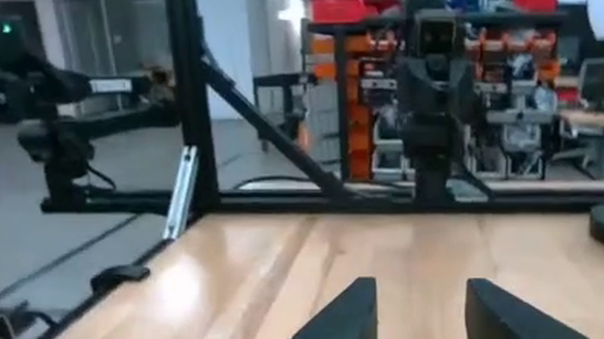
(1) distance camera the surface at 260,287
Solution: About 52.2 centimetres.
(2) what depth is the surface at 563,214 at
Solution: About 62.0 centimetres.
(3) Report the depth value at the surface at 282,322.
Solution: About 44.8 centimetres.
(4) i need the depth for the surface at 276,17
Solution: About 460.0 centimetres.
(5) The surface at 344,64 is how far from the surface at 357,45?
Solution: About 11.5 centimetres.
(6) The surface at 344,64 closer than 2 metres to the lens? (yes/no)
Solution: No.
